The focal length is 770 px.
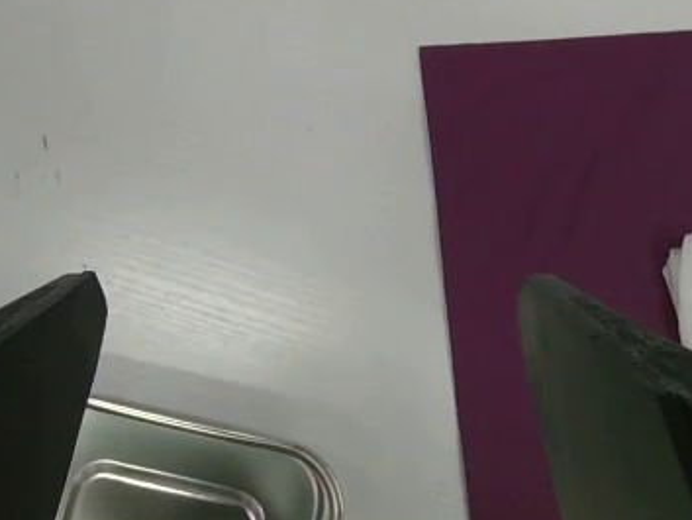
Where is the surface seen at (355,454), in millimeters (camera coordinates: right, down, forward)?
(5, 95, 385)

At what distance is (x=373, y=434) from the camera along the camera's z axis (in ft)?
1.269

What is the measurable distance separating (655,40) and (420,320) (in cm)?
20.9

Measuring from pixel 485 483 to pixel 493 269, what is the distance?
0.106 meters

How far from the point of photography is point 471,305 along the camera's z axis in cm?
39.9

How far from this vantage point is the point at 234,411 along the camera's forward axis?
38.4 cm

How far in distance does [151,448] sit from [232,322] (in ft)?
0.234

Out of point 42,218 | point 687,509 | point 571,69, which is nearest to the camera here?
point 687,509

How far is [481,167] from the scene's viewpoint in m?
0.409

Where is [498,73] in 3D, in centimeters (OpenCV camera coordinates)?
(8.4, -10.3, 41.6)

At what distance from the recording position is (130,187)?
0.391m

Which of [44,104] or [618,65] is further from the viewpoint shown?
[618,65]

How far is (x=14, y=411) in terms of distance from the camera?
113 millimetres

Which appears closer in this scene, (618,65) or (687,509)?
(687,509)

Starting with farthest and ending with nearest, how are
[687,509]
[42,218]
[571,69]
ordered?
[571,69] > [42,218] > [687,509]

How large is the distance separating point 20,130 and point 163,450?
0.581 ft

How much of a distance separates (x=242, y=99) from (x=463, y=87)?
12.0 cm

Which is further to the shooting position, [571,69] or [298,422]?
[571,69]

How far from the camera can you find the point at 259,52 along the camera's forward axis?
1.332ft

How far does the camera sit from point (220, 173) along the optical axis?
1.303 feet

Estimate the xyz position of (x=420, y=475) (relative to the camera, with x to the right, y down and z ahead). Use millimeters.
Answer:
(37, 106, 386)

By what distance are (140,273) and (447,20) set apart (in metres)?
0.215

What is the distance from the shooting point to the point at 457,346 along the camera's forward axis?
1.296ft
